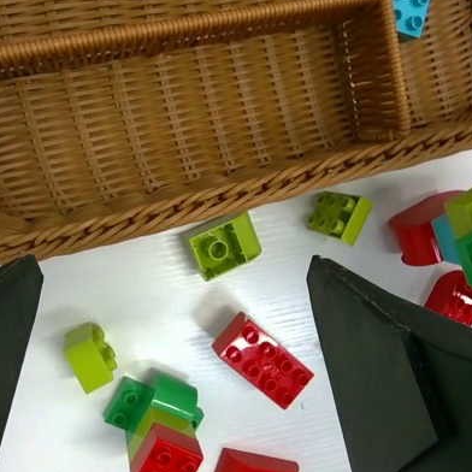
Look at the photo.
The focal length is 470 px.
What's the minimum gripper opening that fits around the long red brick seen at [263, 358]? Tell me briefly.

3.1 cm wide.

What's the range from the camera to the tiny yellow-green cube seen at [92, 357]? Tell me briefly.

The tiny yellow-green cube seen at [92, 357] sits about 28.9 cm away.

From end to end, how long is the long red brick seen at [263, 358]? Tell me briefly.

About 6.6 cm.

I need to know which is nearer the camera, the long red brick seen at [263, 358] or the brown wicker tray seen at [165, 205]. Tell me briefly.

The brown wicker tray is the nearer one.

From this photo, how wide is the tiny yellow-green cube seen at [92, 357]? Tell me briefly.

Approximately 2.8 cm.

Q: distance between the brown wicker tray seen at [165, 205] and the tiny yellow-green cube seen at [92, 357]? Tell me briefly.

That's roughly 10.9 cm.

